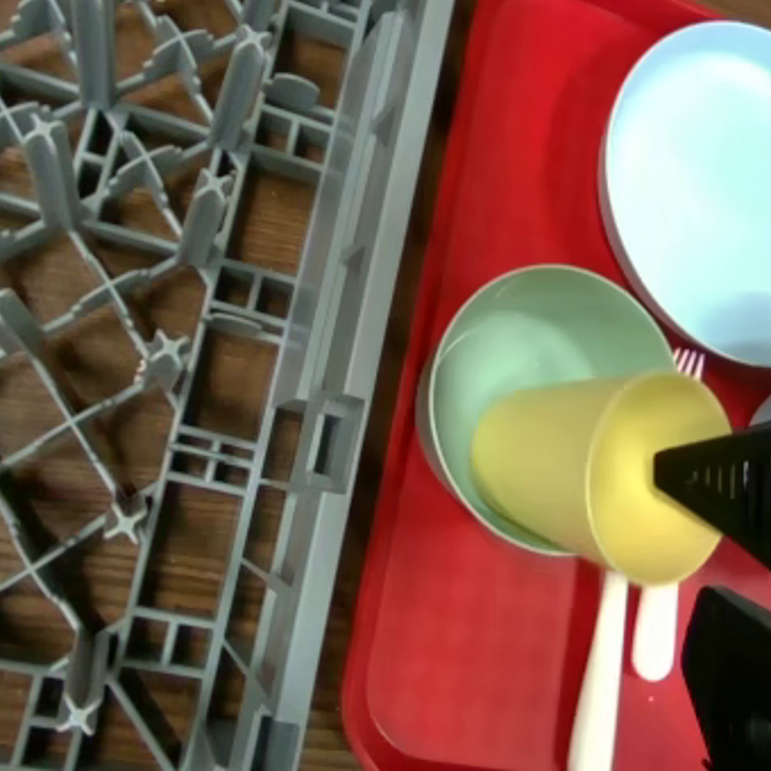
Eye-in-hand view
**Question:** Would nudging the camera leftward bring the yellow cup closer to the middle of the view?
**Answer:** No

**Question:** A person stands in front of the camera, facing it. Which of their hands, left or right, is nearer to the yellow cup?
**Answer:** Left

